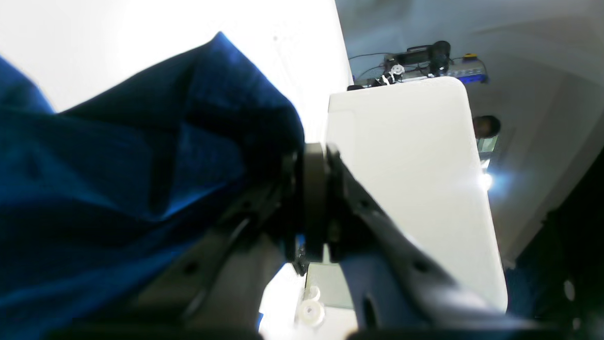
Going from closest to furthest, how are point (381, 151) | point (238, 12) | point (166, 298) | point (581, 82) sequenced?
point (166, 298), point (238, 12), point (381, 151), point (581, 82)

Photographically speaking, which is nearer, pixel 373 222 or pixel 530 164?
pixel 373 222

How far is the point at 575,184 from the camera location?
3057mm

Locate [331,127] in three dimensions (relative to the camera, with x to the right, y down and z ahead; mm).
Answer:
(99, -141, 944)

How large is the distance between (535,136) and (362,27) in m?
2.12

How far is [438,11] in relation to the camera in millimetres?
2323

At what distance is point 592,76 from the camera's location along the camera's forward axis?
7.584ft

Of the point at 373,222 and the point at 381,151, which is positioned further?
the point at 381,151

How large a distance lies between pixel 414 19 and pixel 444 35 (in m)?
0.30

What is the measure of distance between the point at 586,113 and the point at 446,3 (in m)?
1.72

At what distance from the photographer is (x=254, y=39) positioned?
550 millimetres

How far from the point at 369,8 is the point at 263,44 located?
2263 mm

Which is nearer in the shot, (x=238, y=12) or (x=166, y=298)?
(x=166, y=298)

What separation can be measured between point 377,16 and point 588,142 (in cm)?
245.5

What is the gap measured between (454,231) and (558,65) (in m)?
2.71

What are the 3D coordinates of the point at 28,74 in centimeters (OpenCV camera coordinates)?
(-20.9, -7.3, 21.7)

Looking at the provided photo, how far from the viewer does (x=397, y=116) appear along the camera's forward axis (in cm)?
89.4

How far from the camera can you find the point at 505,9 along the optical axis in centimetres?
220.1

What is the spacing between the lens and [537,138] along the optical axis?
2.84 m

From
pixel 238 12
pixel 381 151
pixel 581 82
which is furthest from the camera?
pixel 581 82

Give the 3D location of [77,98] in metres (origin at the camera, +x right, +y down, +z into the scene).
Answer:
(-0.195, -0.062, 0.247)

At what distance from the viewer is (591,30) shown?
2.11 m

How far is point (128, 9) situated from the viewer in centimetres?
31.0
